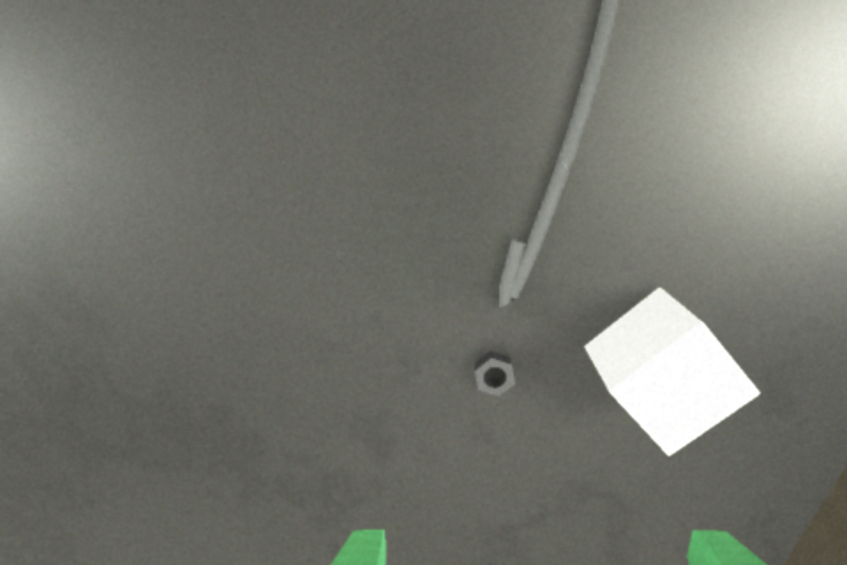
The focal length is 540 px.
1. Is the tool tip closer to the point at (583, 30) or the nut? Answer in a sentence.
Looking at the point at (583, 30) and the nut, the one closer to the robot's fingers is the nut.
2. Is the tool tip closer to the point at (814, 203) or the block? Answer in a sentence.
Looking at the point at (814, 203) and the block, the one closer to the robot's fingers is the block.
